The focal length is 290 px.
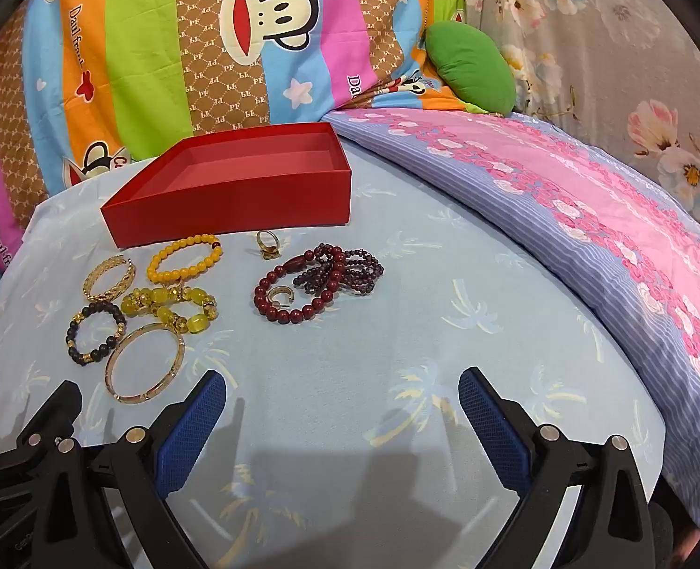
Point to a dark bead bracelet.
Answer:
[96,329]

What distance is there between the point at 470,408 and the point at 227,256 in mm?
200

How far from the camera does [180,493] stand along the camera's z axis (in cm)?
8.9

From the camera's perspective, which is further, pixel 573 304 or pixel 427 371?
pixel 573 304

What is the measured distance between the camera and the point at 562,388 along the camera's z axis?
0.134 m

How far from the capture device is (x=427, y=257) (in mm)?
222

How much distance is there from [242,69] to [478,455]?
0.582 metres

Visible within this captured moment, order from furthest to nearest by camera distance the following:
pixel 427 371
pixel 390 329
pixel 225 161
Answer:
pixel 225 161, pixel 390 329, pixel 427 371

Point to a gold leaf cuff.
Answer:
[110,278]

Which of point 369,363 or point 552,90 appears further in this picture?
point 552,90

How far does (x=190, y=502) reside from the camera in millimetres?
87

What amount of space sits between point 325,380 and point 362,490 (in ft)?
0.195

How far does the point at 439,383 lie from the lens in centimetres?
14.2

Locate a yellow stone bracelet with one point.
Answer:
(170, 308)

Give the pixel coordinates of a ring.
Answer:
[266, 243]

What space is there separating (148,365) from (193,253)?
4.35 inches

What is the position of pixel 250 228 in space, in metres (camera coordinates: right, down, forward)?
(-0.086, -0.049, 0.239)

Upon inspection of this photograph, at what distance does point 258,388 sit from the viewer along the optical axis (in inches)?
5.40

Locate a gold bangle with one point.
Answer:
[145, 369]

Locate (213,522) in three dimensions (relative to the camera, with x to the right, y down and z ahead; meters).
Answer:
(-0.058, 0.102, 0.083)

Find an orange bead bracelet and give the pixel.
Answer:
(184, 259)

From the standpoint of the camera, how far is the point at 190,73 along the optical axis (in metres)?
0.341

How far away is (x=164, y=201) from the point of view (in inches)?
8.00
